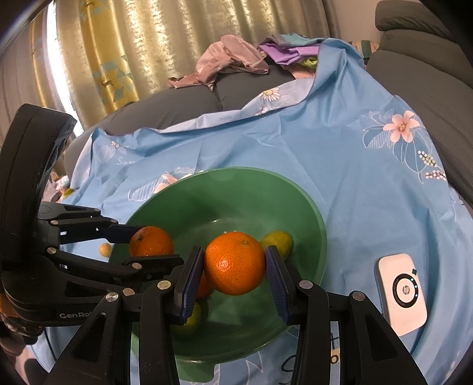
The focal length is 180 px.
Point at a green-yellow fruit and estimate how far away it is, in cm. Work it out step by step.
Pixel: (281, 240)
Edges: (265, 235), (292, 250)
Apparent size = sqrt((292 - 265)^2 + (250 - 235)^2) = 31 px
Real size: about 3.2 cm
Distance from the camera = focal length * real size / apparent size = 180 * 3.2 / 31 = 18.6 cm
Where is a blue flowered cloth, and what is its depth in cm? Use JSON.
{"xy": [350, 142], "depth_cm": 36.9}
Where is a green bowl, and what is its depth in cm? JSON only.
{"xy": [257, 202], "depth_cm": 22.0}
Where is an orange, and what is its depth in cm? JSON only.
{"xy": [233, 259], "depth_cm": 10.6}
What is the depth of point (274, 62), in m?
0.484
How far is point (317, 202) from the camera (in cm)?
25.3
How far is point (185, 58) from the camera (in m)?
0.744
